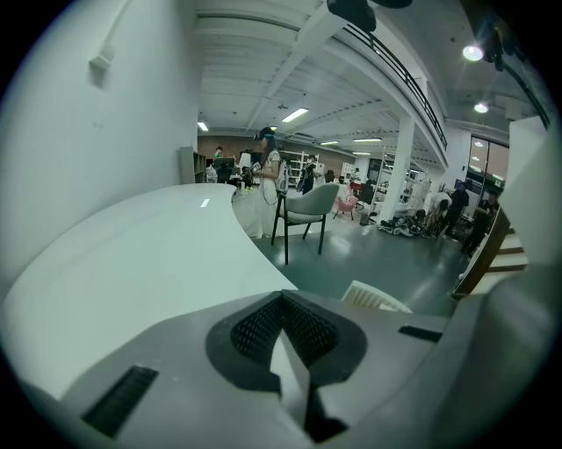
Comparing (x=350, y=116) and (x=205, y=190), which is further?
(x=350, y=116)

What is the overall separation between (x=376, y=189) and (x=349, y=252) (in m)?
2.411

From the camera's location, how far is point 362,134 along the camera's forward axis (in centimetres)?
389.2

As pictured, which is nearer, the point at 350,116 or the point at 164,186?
the point at 164,186

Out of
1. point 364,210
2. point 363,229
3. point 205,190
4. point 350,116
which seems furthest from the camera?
point 364,210

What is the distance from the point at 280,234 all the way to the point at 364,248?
47.08 inches

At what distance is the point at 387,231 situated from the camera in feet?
6.999

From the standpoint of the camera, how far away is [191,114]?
1.218 metres

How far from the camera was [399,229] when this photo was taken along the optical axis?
6.710 ft

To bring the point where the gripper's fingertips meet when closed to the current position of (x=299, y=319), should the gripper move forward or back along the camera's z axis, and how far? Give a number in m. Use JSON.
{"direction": "back", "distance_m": 0.031}

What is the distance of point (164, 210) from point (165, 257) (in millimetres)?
222

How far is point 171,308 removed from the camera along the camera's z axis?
0.302 feet

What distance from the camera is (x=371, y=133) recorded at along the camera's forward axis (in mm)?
3634

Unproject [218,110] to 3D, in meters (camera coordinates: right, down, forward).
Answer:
(-1.795, -3.380, 2.969)

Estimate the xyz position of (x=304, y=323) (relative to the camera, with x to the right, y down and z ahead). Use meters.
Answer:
(0.016, 0.064, 0.075)

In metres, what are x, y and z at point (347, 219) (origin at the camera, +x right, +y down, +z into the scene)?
(1.746, -0.157, 3.207)

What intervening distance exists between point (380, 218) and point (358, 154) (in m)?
3.596

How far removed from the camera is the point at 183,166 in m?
1.068

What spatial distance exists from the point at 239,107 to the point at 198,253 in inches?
174.18

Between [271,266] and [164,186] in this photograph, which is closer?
[271,266]

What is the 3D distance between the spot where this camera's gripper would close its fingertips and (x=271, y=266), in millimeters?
59

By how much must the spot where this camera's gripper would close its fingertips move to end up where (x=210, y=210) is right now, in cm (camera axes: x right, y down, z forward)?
(-18.6, -9.4, 20.9)

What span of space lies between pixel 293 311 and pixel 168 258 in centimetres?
17.6

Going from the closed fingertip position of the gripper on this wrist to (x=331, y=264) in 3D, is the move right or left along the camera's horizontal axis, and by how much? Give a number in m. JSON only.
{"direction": "right", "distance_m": 0.528}

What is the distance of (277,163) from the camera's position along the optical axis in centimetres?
141.0

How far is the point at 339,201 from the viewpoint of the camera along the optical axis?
3.211 m

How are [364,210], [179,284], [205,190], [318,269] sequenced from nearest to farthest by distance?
[179,284] → [205,190] → [318,269] → [364,210]
